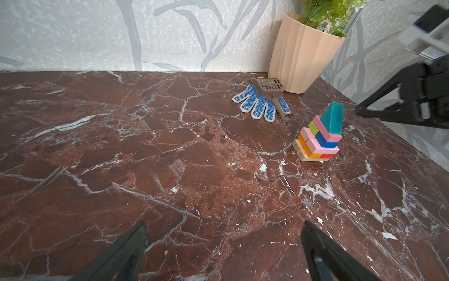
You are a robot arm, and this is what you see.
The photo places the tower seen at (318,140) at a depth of three hundred thirty-seven millimetres.
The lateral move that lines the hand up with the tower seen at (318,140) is two hundred six millimetres to the right.
